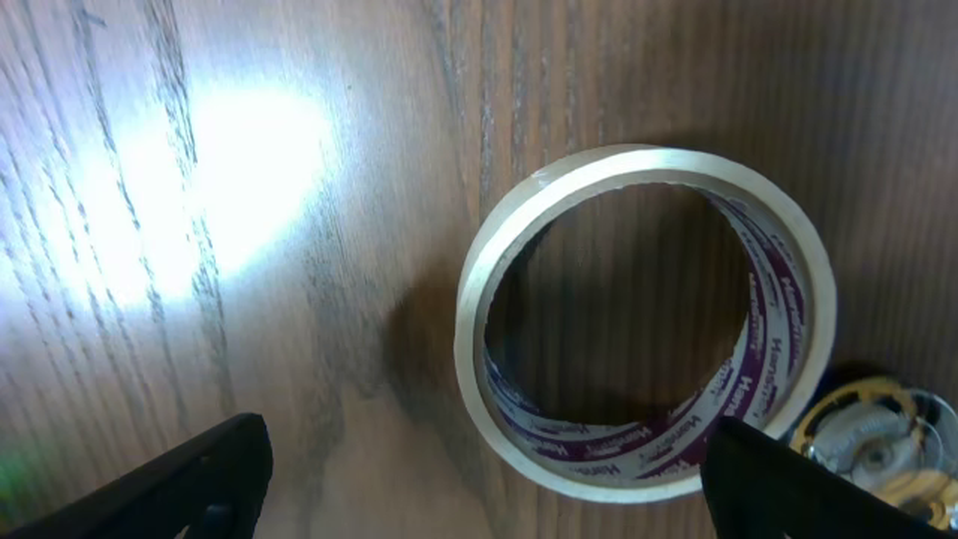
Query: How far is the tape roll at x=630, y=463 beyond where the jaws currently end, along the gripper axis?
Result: 2.5 cm
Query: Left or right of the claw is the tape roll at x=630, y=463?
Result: right
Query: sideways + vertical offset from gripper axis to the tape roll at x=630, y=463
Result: right: 4.1 cm; down: 3.3 cm
